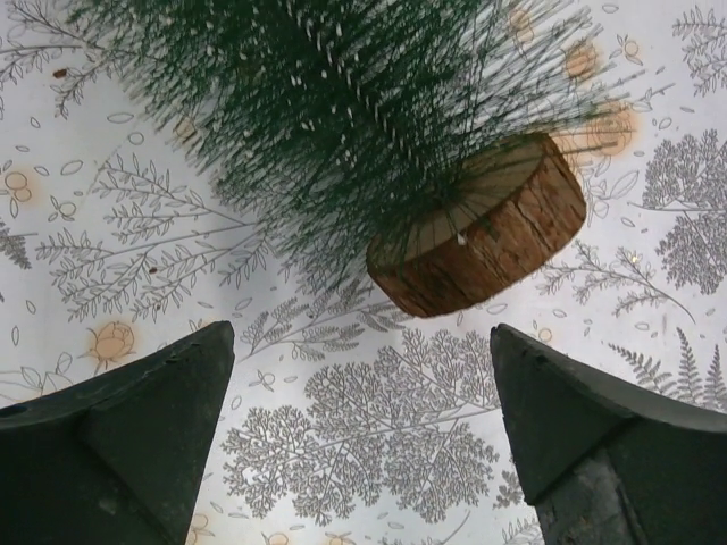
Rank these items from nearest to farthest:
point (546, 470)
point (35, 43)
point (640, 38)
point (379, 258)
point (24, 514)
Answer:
point (24, 514)
point (546, 470)
point (379, 258)
point (35, 43)
point (640, 38)

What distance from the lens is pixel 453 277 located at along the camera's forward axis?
0.145 meters

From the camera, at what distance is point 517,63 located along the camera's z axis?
225 millimetres

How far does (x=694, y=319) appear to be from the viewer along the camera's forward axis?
0.251 meters

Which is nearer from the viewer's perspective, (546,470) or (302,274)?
(546,470)

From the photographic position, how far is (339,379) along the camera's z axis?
0.227 m

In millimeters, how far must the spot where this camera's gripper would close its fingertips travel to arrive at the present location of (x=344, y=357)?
80

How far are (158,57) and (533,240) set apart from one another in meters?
0.185

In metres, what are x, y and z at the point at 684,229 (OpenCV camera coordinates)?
(0.179, -0.026, 0.246)

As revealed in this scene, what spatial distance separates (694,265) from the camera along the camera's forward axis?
24.8 cm

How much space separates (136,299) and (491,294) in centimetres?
16.4

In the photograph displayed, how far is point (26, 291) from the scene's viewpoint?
0.667 feet

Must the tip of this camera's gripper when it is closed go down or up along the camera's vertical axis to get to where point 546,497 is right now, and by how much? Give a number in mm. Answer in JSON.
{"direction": "down", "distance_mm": 33}

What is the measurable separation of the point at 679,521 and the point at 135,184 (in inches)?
8.79

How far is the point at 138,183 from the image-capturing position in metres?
0.206

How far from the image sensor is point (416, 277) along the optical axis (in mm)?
151

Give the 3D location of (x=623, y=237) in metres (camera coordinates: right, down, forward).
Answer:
(0.142, -0.021, 0.241)

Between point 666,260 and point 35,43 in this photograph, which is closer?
point 35,43

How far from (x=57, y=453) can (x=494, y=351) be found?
120 mm

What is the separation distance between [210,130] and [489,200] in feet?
0.457

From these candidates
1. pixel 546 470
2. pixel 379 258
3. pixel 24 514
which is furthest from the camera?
pixel 379 258

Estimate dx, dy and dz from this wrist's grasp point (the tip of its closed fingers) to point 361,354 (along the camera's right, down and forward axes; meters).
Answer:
(0.000, 0.021, 0.078)

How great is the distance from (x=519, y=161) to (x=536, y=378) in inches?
2.73

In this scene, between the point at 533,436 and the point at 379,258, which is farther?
the point at 379,258

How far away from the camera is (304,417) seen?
0.226m

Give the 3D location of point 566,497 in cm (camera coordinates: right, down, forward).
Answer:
(4.3, 4.7, 9.3)

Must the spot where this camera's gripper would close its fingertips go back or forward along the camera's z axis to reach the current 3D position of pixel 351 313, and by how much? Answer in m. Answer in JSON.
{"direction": "forward", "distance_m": 0.075}
